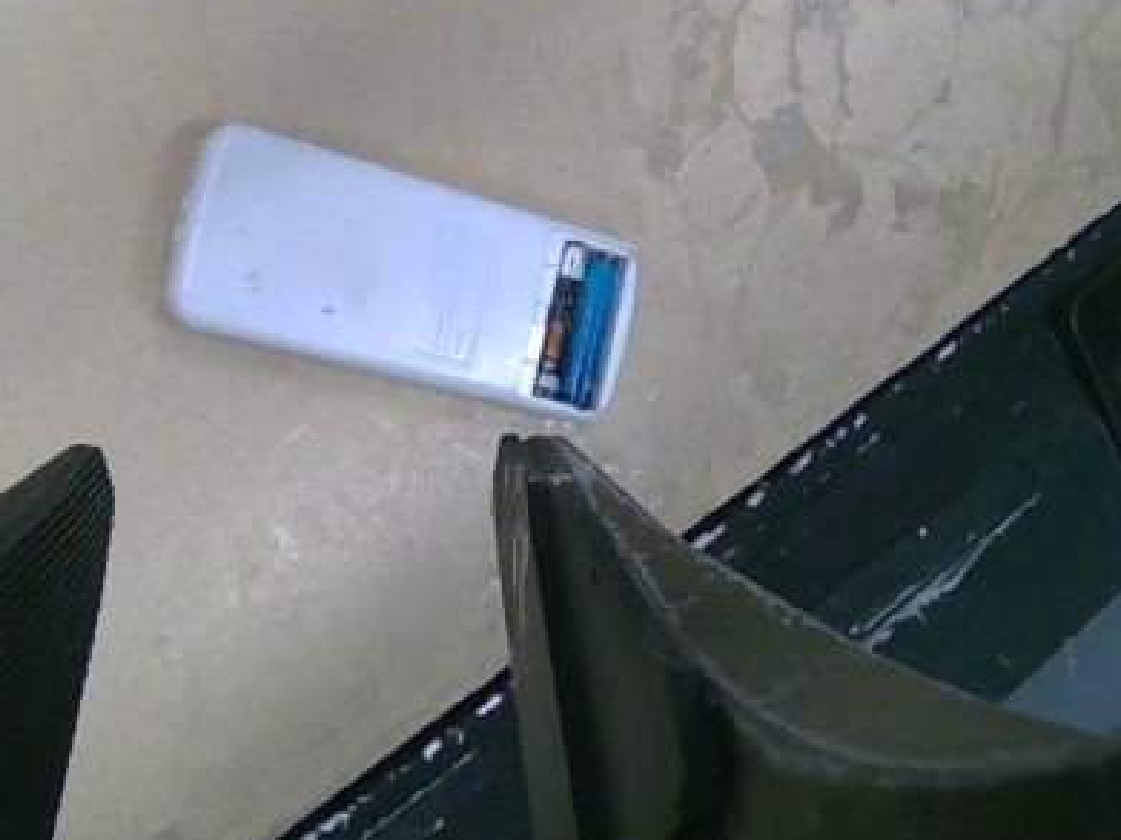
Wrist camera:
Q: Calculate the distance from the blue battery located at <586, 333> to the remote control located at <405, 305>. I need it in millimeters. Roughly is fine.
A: 58
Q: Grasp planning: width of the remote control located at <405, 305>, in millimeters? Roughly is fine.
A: 53
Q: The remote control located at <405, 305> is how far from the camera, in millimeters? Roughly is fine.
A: 327
